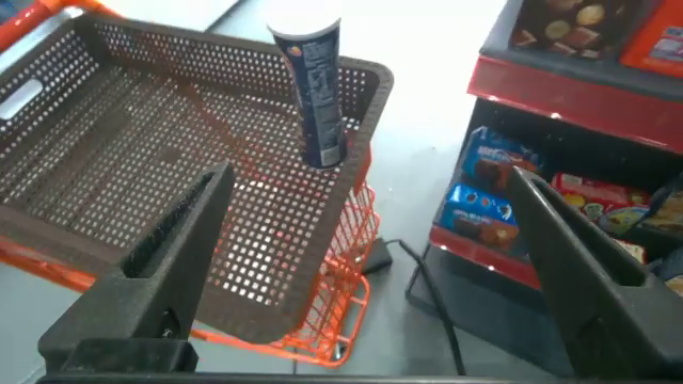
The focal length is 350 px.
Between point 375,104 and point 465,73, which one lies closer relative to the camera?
point 375,104

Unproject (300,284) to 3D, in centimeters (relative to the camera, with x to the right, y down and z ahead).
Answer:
(-3.7, 7.7, 30.5)

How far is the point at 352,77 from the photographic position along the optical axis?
18.34 inches

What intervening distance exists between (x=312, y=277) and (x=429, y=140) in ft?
4.24

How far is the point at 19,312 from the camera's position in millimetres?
1151

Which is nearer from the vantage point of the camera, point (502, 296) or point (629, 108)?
point (629, 108)

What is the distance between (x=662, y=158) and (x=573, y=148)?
130mm

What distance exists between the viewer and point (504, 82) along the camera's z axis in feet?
1.21

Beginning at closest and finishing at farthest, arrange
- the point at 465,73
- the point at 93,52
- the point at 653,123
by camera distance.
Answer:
the point at 653,123 → the point at 93,52 → the point at 465,73

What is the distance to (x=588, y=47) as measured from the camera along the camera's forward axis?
33.8cm

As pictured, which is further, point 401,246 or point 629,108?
point 401,246

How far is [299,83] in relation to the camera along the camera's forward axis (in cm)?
32.8

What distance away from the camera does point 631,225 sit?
0.65 meters

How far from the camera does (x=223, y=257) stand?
15.85 inches

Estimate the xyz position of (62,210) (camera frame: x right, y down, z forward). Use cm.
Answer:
(-37.0, 2.0, 45.5)

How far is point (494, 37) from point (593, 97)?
0.380 ft

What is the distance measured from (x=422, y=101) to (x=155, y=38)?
1.27 meters

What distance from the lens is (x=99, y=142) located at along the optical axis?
1.676 ft

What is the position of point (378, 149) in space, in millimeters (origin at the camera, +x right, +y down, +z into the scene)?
(148, -194, 1494)

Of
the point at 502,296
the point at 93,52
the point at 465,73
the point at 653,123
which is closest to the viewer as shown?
the point at 653,123

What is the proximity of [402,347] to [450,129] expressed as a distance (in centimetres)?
91.7

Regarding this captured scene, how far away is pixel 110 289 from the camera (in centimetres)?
7.6

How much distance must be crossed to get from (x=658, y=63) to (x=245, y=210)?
45.0cm
